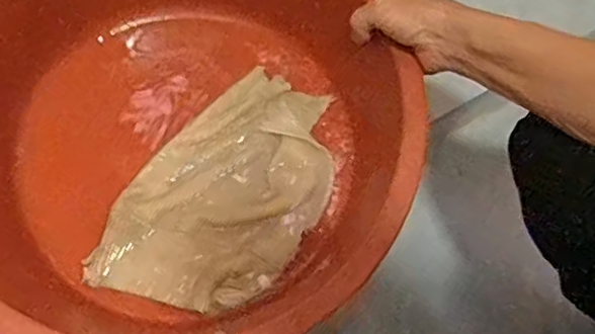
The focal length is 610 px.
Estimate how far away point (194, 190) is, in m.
0.538
